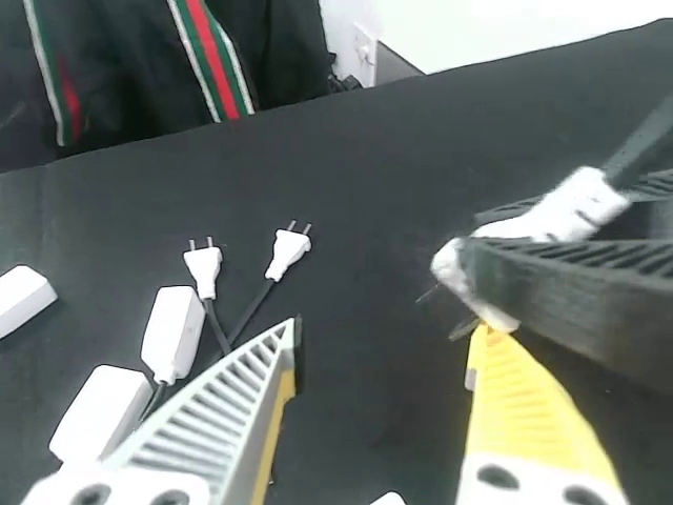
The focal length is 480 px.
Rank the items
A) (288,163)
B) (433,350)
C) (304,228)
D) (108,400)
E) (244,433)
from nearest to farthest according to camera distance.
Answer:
(244,433)
(108,400)
(433,350)
(304,228)
(288,163)

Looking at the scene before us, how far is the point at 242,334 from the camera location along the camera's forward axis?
29.9 centimetres

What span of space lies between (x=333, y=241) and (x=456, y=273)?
23.6 cm

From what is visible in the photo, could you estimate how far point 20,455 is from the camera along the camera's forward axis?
25.0 cm

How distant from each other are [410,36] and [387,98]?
720mm

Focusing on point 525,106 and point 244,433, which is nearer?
point 244,433

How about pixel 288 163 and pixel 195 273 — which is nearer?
pixel 195 273

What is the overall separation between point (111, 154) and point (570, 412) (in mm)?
434

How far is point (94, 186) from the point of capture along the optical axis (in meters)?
0.401

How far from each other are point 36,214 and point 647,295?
0.412m

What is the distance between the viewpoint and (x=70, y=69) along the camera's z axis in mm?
454

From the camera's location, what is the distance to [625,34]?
587mm

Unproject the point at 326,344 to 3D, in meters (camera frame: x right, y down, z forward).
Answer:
(0.001, 0.060, 0.293)

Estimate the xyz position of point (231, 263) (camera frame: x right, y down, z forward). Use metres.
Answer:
(-0.066, 0.012, 0.339)

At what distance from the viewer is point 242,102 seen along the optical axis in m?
0.532

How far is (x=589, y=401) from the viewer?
0.266 meters

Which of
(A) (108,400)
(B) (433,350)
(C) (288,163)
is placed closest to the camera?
(A) (108,400)

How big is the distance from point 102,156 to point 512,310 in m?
0.417

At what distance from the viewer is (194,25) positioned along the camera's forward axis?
47.3 cm

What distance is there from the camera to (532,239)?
0.371ft

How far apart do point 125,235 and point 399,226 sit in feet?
0.675

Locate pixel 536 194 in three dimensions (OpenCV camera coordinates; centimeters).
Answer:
(17.0, -4.2, 38.5)

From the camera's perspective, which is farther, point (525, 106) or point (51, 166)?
point (525, 106)
